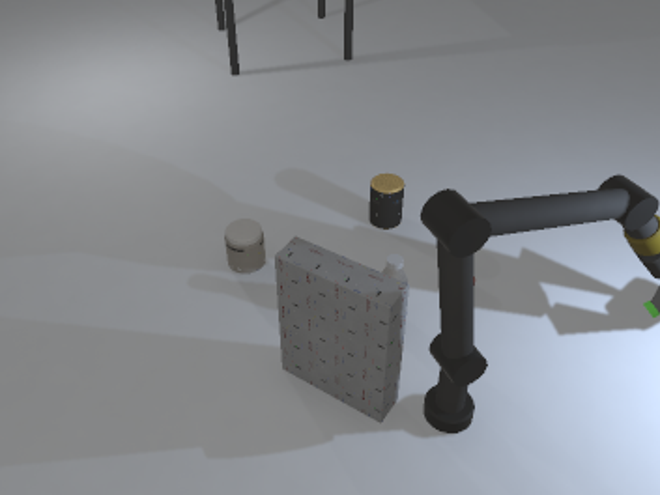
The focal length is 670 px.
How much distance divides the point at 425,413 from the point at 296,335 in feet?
0.823

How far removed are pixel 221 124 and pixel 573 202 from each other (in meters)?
1.172

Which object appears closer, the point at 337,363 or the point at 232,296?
the point at 337,363

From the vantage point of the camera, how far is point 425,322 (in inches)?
52.16

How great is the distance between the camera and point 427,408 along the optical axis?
1137 millimetres

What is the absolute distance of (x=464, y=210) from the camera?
2.763 feet

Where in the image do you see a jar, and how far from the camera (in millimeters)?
(245, 245), 1371 millimeters

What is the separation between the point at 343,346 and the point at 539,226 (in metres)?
0.353

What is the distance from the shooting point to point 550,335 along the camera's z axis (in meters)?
1.304

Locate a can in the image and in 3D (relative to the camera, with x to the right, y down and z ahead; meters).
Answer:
(386, 200), at (0.120, -0.103, 1.481)

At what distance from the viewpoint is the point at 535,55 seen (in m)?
2.214

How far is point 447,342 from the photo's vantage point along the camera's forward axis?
1.017 m

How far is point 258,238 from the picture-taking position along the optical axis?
4.535 ft

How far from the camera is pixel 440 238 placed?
855mm

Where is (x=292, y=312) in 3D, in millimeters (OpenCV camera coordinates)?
(-64, 109, 1111)

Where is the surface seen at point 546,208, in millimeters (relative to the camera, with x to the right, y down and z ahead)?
(293, -54, 941)

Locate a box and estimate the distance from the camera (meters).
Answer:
(341,325), 1.056 meters

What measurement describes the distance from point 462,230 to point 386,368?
1.039 feet
